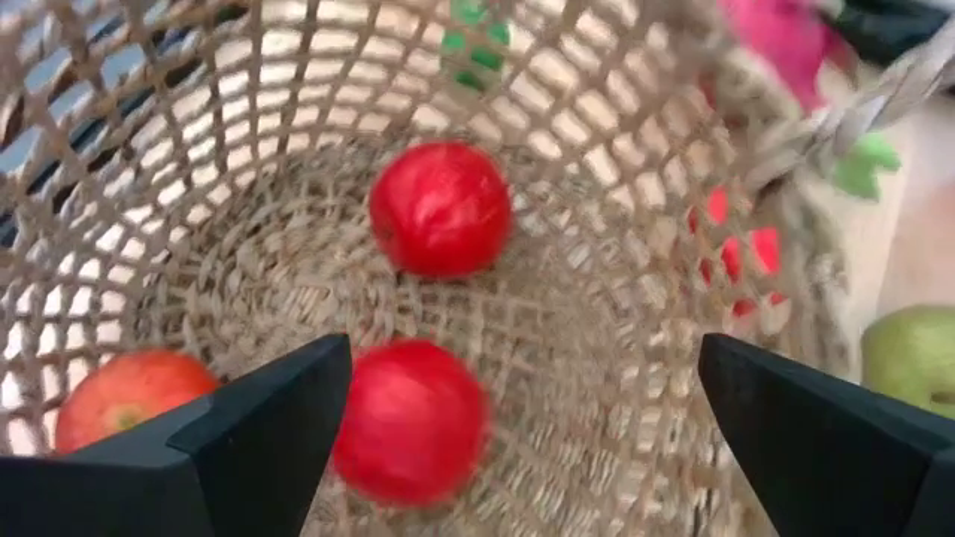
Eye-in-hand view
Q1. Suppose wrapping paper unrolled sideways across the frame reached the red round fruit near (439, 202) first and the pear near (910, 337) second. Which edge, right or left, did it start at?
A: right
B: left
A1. B

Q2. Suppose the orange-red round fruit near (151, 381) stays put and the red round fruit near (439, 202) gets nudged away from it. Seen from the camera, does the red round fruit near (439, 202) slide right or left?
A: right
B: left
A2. A

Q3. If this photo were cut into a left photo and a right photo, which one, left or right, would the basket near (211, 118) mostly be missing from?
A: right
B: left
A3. A

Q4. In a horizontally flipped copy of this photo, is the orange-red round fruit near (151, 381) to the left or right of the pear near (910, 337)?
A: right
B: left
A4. A

